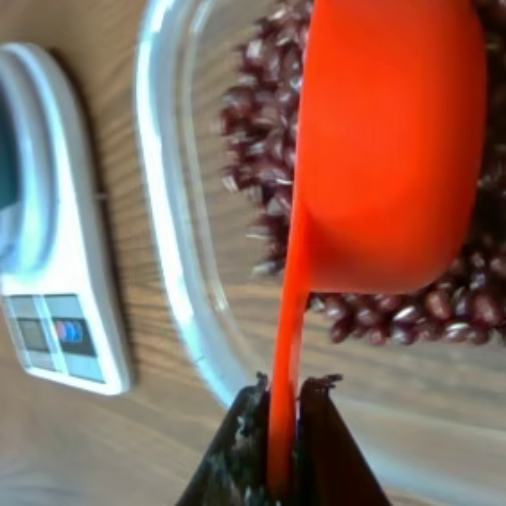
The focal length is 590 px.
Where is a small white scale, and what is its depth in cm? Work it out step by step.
Pixel: (49, 243)
Edge pixels: (13, 43), (74, 386)
Span in pixels = sqrt((74 - 13)^2 + (386 - 43)^2) = 348 px
Real span: about 21.5 cm
Depth = focal length * real span / span in pixels = 590 * 21.5 / 348 = 36.5 cm
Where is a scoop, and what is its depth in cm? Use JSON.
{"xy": [393, 94], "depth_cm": 9.4}
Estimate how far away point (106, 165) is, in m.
0.33
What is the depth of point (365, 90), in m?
0.09
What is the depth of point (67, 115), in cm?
32.6
